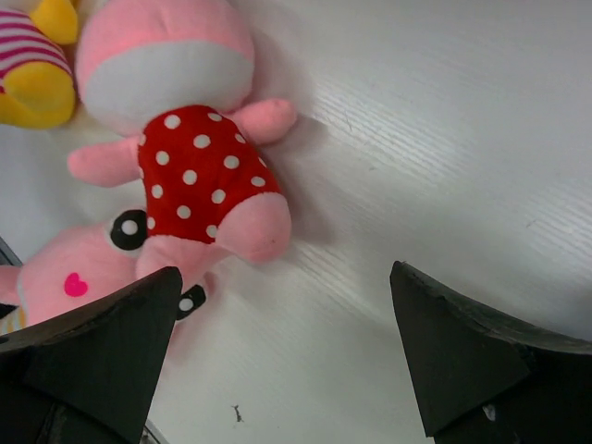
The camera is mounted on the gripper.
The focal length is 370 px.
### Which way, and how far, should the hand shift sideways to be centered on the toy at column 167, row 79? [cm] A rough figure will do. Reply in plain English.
Something like 6 cm to the left.

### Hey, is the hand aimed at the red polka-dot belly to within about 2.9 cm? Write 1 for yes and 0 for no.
0

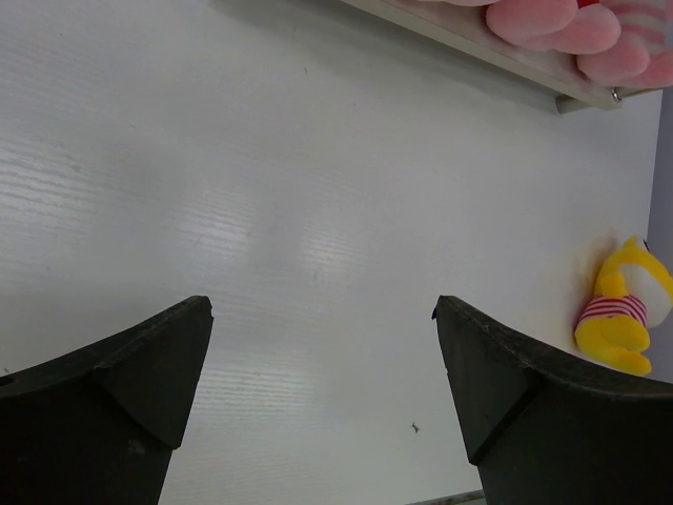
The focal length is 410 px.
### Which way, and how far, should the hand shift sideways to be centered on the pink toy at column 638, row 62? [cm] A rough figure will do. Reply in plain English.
Something like 27 cm to the right.

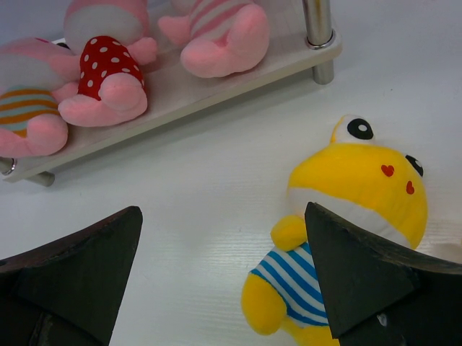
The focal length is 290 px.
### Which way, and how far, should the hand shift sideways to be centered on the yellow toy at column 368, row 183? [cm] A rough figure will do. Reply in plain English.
Something like 11 cm to the right.

